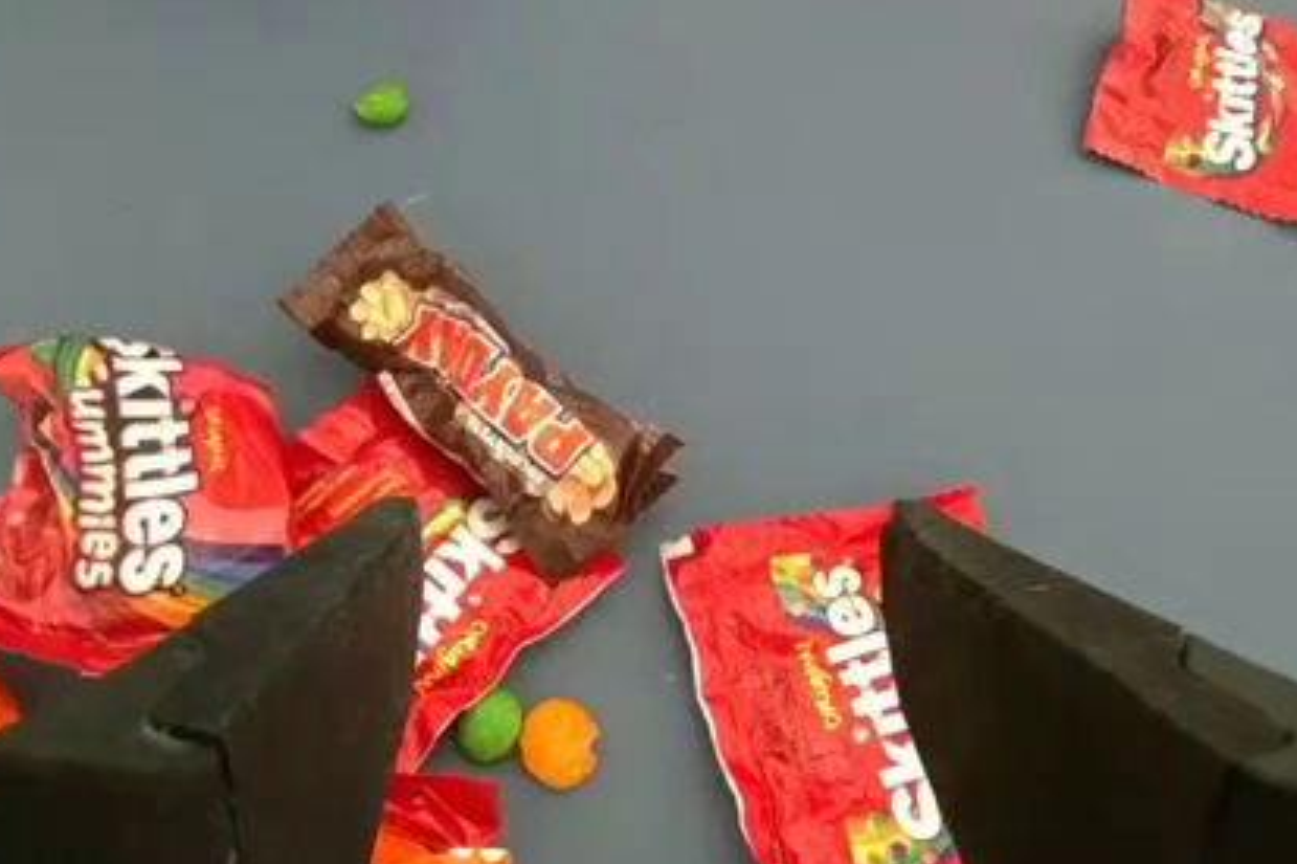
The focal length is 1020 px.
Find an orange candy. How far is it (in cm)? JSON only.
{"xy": [554, 746], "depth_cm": 20.0}
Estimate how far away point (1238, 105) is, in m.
0.303
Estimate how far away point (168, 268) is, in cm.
25.9
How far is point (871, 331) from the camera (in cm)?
26.3
